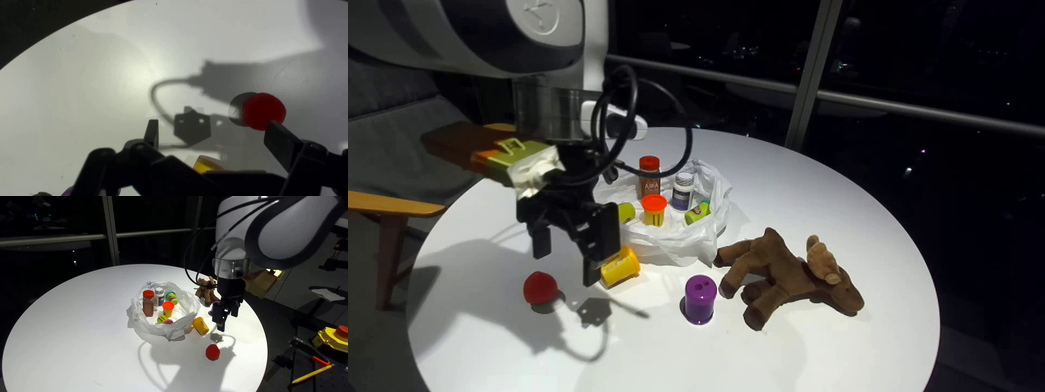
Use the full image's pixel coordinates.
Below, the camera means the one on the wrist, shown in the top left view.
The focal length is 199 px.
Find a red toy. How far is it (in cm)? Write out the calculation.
Location: (263, 110)
Edges: (243, 119), (281, 103)
Size in pixels = √((281 − 243)² + (119 − 103)²) = 41 px
Actual size ≈ 4.4 cm
Distance = focal length × actual size / size in pixels = 199 × 4.4 / 41 = 21.4 cm
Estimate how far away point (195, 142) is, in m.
0.265
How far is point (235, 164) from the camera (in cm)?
26.4
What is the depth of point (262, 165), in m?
0.262
